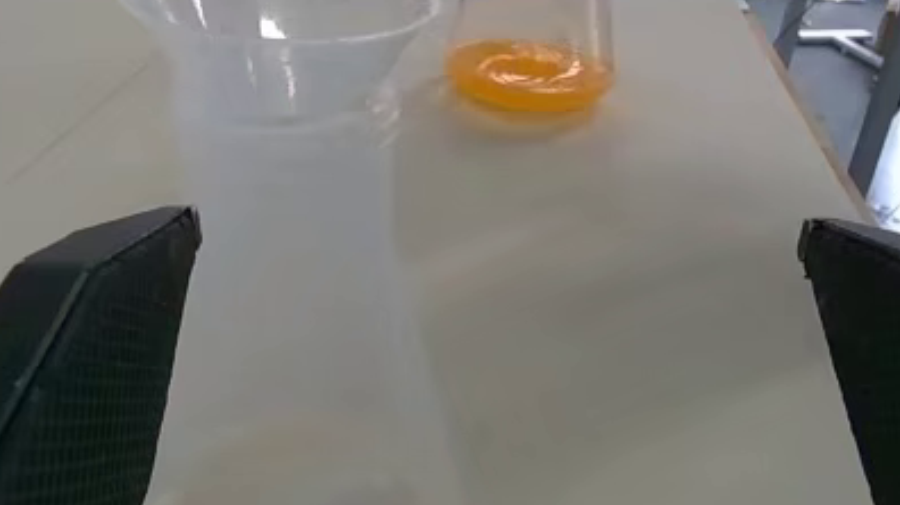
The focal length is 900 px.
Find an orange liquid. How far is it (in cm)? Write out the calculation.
Position in the image: (521, 76)
Edge pixels: (449, 69), (610, 84)
Size in the image = √((610 − 449)² + (84 − 69)²) = 162 px
Actual size ≈ 8.4 cm
Depth = focal length × actual size / size in the image = 900 × 8.4 / 162 = 46.7 cm
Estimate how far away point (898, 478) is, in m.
0.08
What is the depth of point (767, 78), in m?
0.52
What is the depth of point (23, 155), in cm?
42.1
